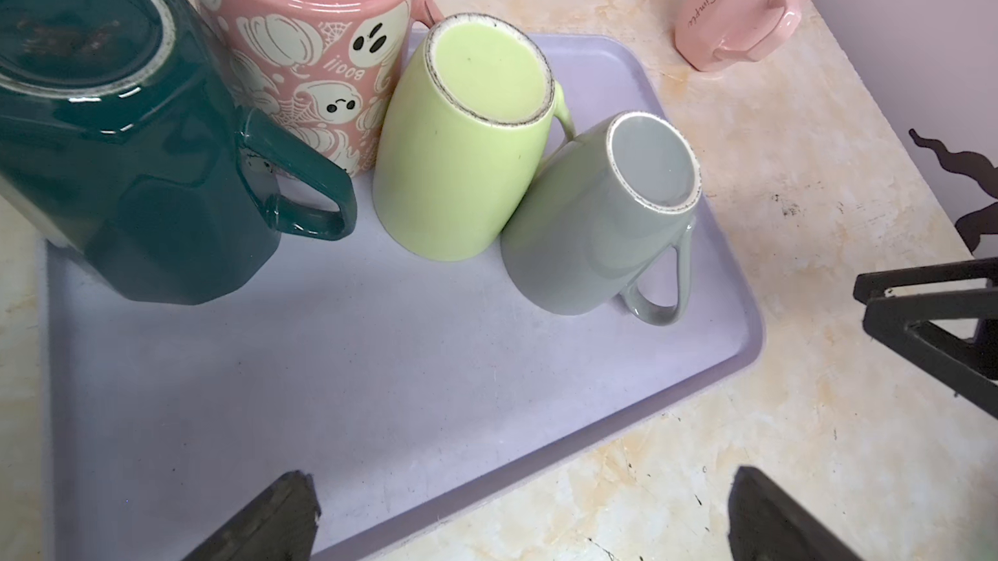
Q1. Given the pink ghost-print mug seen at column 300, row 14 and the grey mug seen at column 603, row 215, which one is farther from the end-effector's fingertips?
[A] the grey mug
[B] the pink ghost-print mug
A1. [B] the pink ghost-print mug

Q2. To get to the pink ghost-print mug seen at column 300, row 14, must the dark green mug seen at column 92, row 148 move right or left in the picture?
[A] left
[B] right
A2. [B] right

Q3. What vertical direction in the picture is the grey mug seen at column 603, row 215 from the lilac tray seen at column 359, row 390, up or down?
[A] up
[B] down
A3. [A] up

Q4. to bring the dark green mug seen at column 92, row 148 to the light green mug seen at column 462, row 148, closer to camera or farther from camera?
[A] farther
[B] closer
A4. [A] farther

